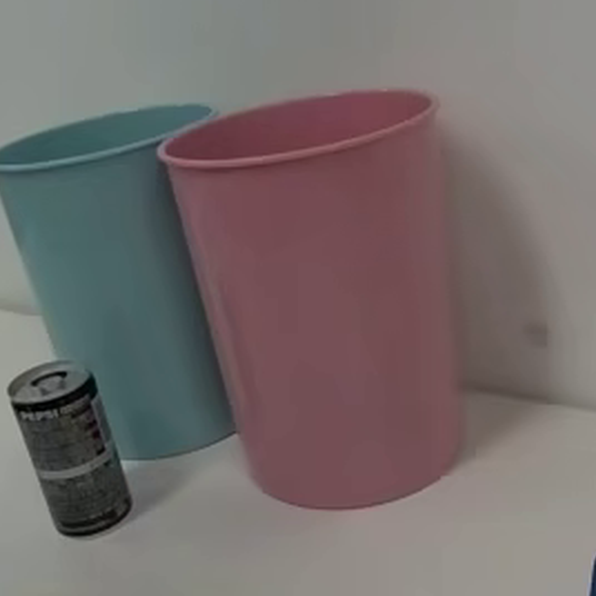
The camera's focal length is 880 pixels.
Give the pixel coordinates of the pink bin. (330, 290)
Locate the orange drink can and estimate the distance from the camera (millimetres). I can't spot any orange drink can.
At which pixel can you see the blue bin, and how far away, in millimetres? (123, 276), 568 millimetres
